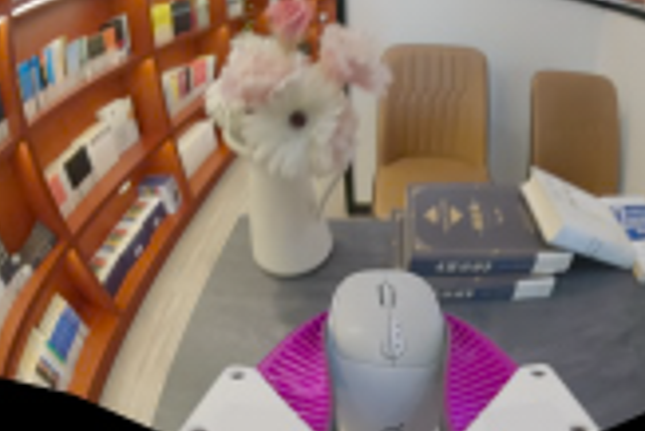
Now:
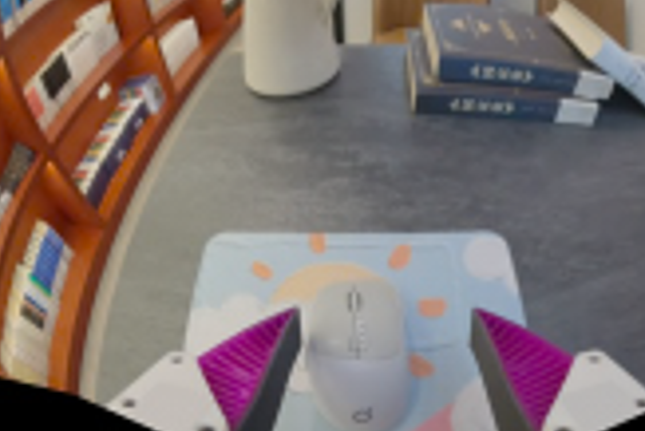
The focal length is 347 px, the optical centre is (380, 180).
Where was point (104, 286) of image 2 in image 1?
[119, 368]
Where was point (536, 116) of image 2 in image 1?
[494, 297]
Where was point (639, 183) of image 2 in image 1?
[583, 348]
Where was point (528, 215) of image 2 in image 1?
hidden
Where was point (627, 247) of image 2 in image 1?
hidden
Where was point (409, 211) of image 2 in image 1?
hidden
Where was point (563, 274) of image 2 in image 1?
out of view
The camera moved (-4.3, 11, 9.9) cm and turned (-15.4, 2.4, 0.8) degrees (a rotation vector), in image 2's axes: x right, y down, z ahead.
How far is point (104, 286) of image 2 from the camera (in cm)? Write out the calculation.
Match in image 1: (119, 368)
Lens distortion: too large to triangulate
Estimated depth ~ 94.1 cm
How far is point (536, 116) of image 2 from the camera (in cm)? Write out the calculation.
Match in image 1: (494, 297)
Lens distortion: too large to triangulate
Estimated depth ~ 37.7 cm
